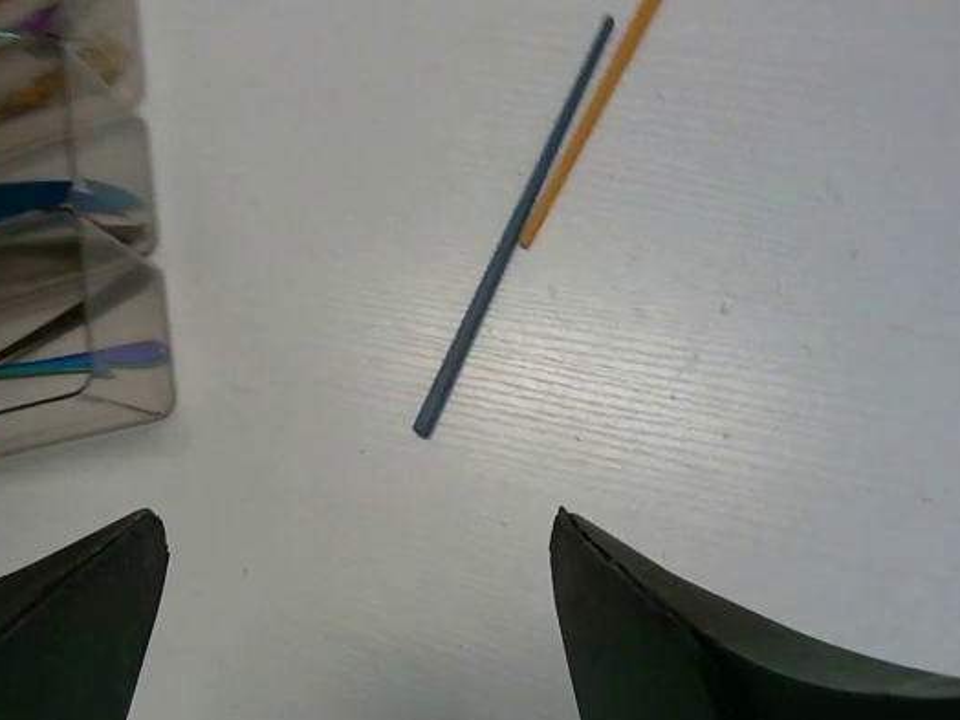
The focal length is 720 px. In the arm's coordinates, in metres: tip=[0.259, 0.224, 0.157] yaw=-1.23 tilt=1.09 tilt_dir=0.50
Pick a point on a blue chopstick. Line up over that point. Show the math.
Blue chopstick: at (469, 328)
Spot straight below the gripper: (472, 553)
Offset right in the image ~ 0.000 m
Offset up in the image ~ 0.090 m
Image right, in the arm's axes = (cos(yaw), sin(yaw)) = (cos(-1.23), sin(-1.23)) = (0.334, -0.942)
Image up, in the arm's axes = (-sin(yaw), cos(yaw)) = (0.942, 0.334)
Move = offset right * image right + offset up * image up = 0.000 * (0.334, -0.942) + 0.090 * (0.942, 0.334) = (0.085, 0.030) m
Goal = tip + move = (0.259, 0.224) + (0.085, 0.030) = (0.344, 0.254) m
Distance to move = sqrt(0.085**2 + 0.030**2) = 0.090 m
Lined up already (within 0.02 m)? 0.090 >= 0.02, so no
